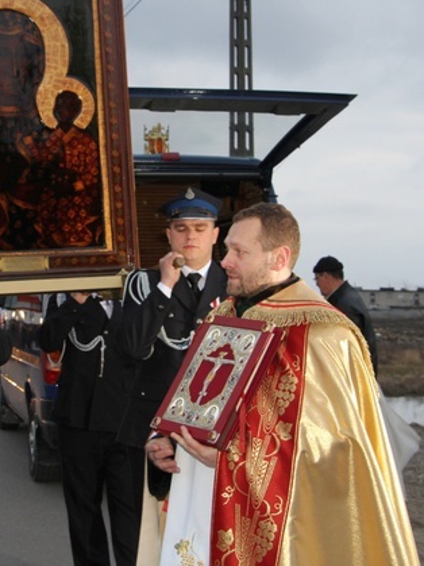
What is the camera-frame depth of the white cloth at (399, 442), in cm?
399.3
